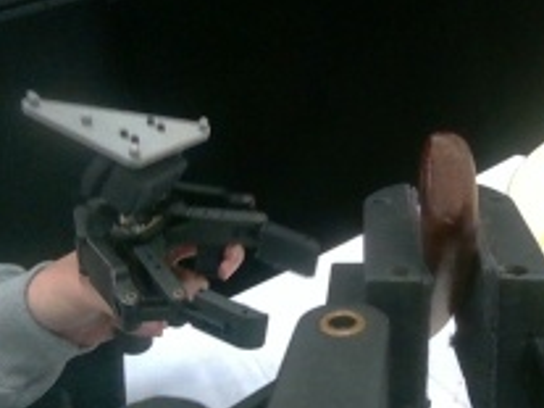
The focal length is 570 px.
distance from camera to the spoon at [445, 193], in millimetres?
approx. 84mm

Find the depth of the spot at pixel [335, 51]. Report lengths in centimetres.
approx. 124.4cm

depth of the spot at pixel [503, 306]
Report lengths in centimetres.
approx. 7.1cm

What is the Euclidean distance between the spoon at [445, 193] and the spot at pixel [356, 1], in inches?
approx. 48.6in

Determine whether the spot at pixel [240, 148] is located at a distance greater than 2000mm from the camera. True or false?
false

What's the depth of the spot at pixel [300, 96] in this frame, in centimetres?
approx. 124.7cm

